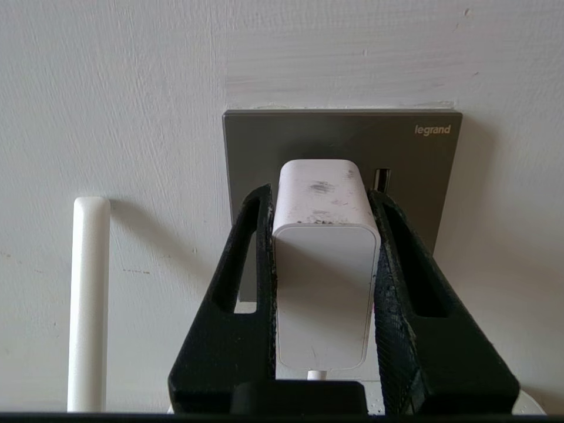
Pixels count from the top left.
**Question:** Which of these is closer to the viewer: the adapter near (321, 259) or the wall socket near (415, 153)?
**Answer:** adapter

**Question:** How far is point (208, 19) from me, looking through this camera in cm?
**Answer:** 13.1

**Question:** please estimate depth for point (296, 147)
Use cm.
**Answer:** 13.9

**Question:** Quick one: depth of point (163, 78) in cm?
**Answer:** 14.1

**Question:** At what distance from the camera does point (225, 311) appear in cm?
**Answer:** 8.5

